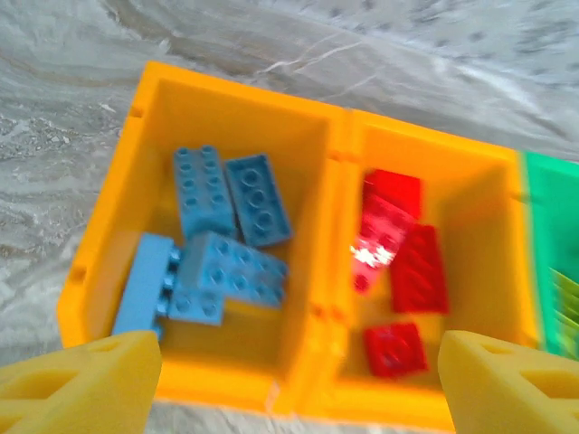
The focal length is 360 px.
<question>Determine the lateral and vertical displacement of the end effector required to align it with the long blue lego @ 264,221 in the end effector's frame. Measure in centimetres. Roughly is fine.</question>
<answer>left: 2 centimetres, down: 4 centimetres</answer>
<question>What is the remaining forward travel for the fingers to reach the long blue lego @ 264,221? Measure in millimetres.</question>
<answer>148 millimetres</answer>
